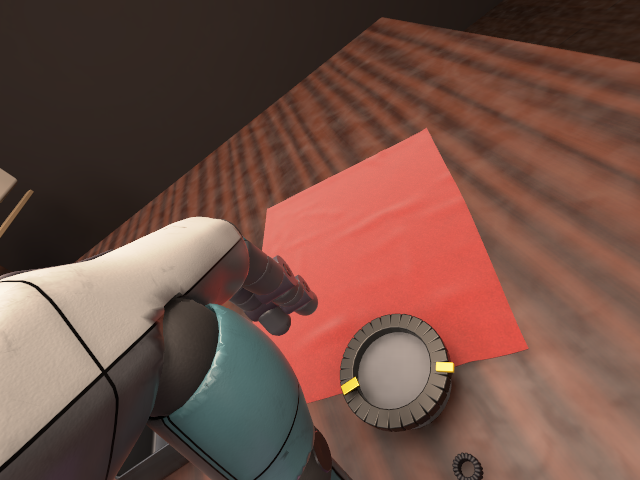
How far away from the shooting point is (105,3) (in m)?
1.689

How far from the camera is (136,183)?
2204 mm

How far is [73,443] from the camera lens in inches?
2.36

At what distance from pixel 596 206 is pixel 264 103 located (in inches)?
80.90

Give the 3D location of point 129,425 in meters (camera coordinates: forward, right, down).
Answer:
(0.073, -0.039, 0.038)

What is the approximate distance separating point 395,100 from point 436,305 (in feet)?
1.554

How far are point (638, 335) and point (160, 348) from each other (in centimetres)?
36.0

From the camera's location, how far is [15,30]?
1.651 meters

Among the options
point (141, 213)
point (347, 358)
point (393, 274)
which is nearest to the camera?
point (347, 358)

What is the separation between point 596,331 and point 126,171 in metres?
2.368

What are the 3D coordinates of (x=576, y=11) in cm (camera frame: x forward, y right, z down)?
(177.5, 127.8, -113.9)

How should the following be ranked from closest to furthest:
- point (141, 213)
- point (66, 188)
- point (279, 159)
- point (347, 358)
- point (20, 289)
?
point (20, 289), point (347, 358), point (279, 159), point (141, 213), point (66, 188)

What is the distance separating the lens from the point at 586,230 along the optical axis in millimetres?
357

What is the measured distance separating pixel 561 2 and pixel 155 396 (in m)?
2.583

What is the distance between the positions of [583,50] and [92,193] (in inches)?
105.36

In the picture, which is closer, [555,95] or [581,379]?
[581,379]

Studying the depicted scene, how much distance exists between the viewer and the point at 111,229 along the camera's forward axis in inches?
91.46

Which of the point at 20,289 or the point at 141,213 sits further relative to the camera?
the point at 141,213

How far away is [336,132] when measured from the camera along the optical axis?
761 mm

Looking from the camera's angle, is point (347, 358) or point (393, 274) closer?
point (347, 358)

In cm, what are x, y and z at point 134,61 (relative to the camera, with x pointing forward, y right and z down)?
(185.0, -96.4, -92.8)

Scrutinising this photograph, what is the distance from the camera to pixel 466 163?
19.75 inches

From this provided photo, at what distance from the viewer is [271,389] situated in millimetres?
98
